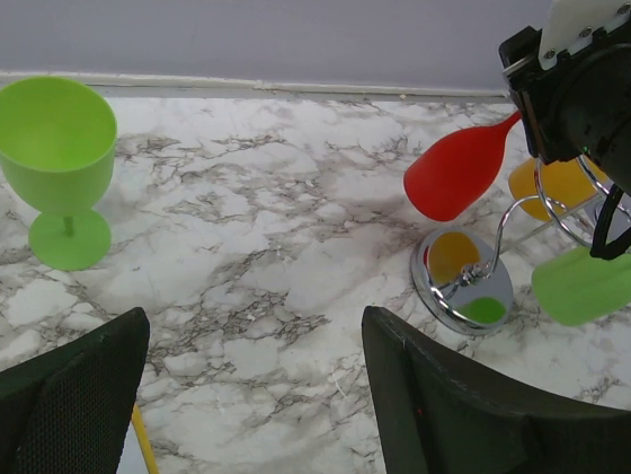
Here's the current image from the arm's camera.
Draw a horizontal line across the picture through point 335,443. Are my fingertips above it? yes
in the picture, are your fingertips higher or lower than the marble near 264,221 lower
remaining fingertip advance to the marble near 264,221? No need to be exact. 29 centimeters
